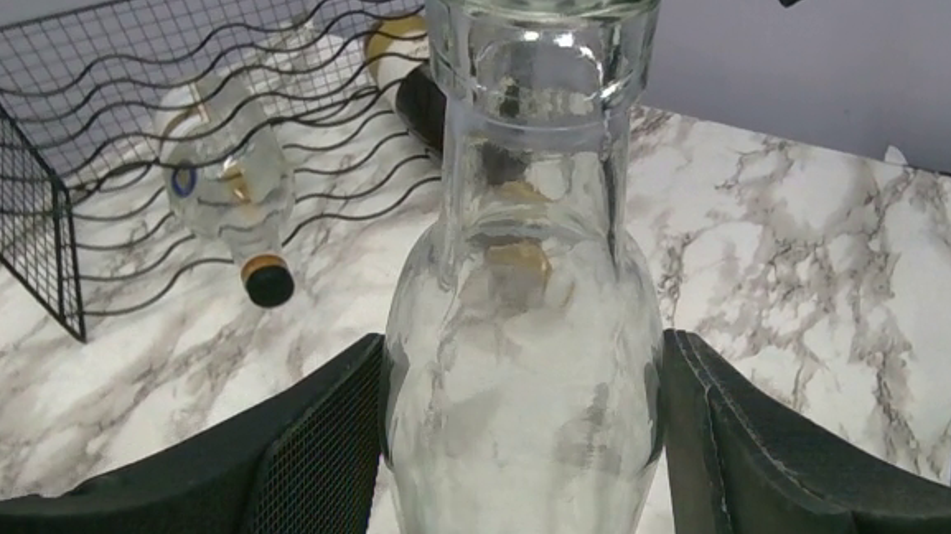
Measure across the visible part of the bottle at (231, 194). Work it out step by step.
Physical size ~ 8.8 cm
Edges: (179, 218), (290, 168)
Size in pixels = sqrt((290 - 179)**2 + (218 - 168)**2) = 122 px
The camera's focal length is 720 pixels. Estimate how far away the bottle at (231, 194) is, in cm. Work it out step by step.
Depth = focal length * physical size / size in pixels = 720 * 8.8 / 122 = 51.9 cm
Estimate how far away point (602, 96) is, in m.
0.086
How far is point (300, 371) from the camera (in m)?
0.483
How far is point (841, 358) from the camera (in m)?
0.477
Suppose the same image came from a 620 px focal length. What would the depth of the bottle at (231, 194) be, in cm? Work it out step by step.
Depth = focal length * physical size / size in pixels = 620 * 8.8 / 122 = 44.7 cm
